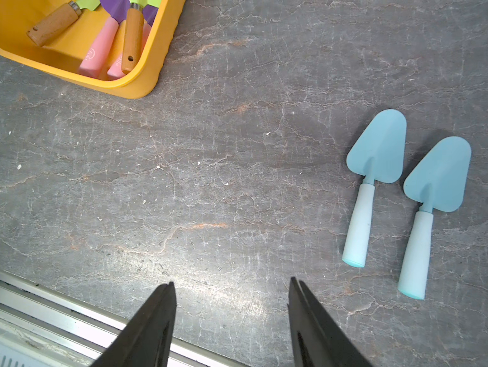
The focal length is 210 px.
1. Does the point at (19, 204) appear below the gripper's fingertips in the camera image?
No.
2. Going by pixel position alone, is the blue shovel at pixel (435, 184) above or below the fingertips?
The blue shovel at pixel (435, 184) appears above the fingertips in the photo.
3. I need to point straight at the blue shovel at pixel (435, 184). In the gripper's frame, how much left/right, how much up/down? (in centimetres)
To line the gripper up with the blue shovel at pixel (435, 184) in its own frame, it should move 27.7 cm right and 4.0 cm down.
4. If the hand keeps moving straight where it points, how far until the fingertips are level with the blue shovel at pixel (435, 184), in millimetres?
The blue shovel at pixel (435, 184) is 191 mm ahead.
